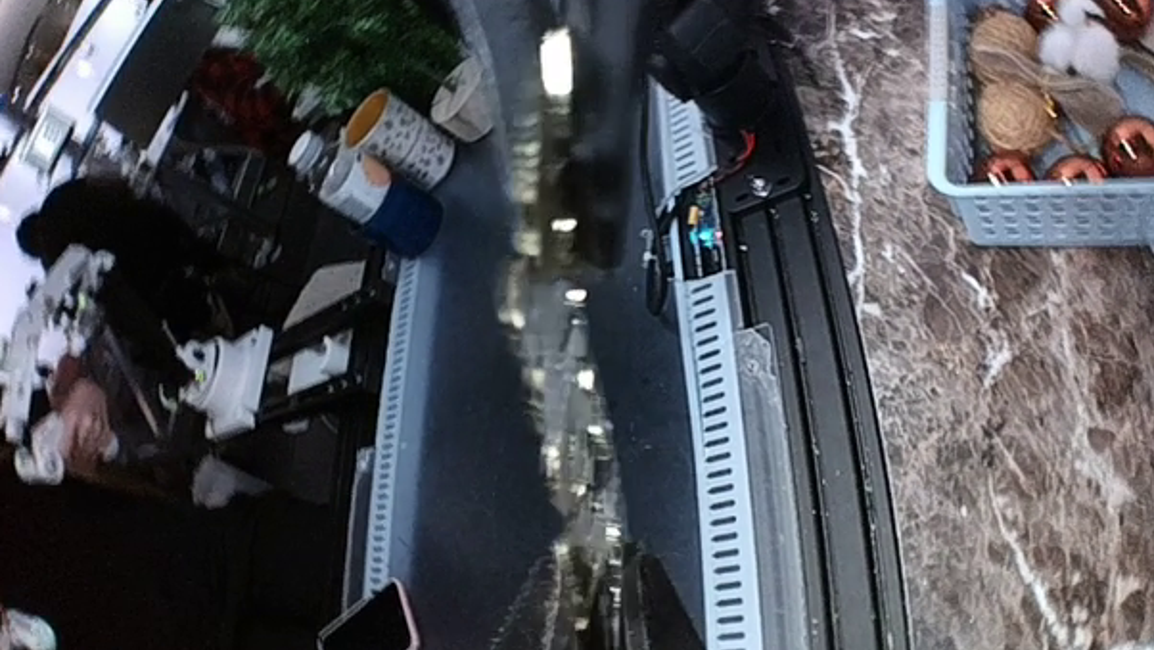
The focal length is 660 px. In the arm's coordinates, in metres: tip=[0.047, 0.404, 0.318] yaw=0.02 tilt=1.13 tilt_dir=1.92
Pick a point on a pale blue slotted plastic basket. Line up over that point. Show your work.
Pale blue slotted plastic basket: pixel (1122, 219)
Spot straight below the gripper: (918, 587)
Error right in the picture ~ 0.165 m
Error up in the picture ~ 0.158 m
Picture right, in the arm's axes = (cos(yaw), sin(yaw)) = (cos(0.02), sin(0.02)) = (1.000, 0.020)
Picture up, in the arm's axes = (-sin(yaw), cos(yaw)) = (-0.020, 1.000)
Move = error right * picture right + error up * picture up = 0.165 * (1.000, 0.020) + 0.158 * (-0.020, 1.000) = (0.162, 0.161) m
New position = tip + move = (0.047, 0.404) + (0.162, 0.161) = (0.209, 0.565) m
Distance to move = sqrt(0.162**2 + 0.161**2) = 0.228 m
Lined up to begin with (within 0.02 m)? 0.228 >= 0.02, so no
